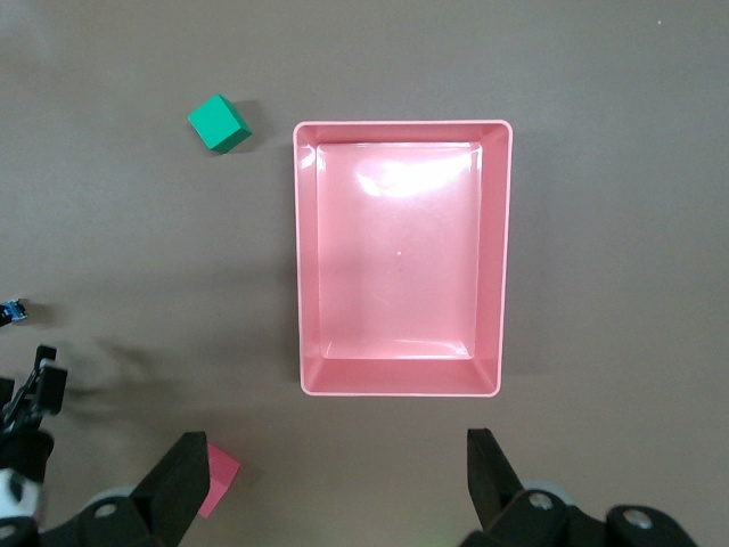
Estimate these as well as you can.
**From the camera, how far is the pink bin at (399, 385)?
A) 574.8 cm
B) 120.2 cm
C) 262.8 cm
D) 55.0 cm**
D) 55.0 cm

**Work out how far point (420, 335) is from point (522, 520).
A) 88.0 cm
B) 52.6 cm**
B) 52.6 cm

**Depth of point (427, 448) from the viewer?
A) 65.1 cm
B) 14.1 cm
C) 139.6 cm
D) 30.3 cm**
A) 65.1 cm

**From the camera's point of view, which is nearer: point (522, 520) or point (180, 112)?
A) point (522, 520)
B) point (180, 112)**
A) point (522, 520)

**Distance of point (420, 335) from the lens?
A) 106.0 cm
B) 62.1 cm
C) 36.4 cm
D) 21.3 cm**
B) 62.1 cm

